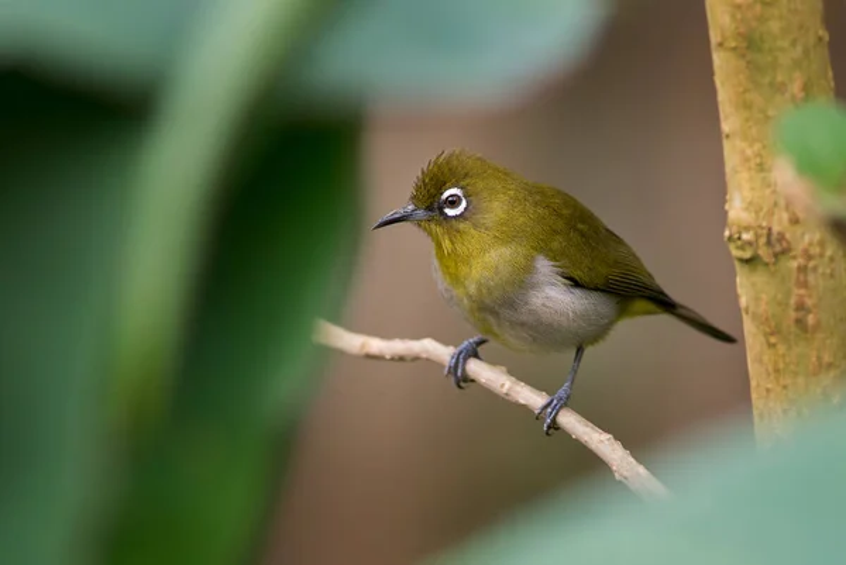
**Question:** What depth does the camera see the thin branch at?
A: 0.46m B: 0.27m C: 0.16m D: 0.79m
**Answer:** A

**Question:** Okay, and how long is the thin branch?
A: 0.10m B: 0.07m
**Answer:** A

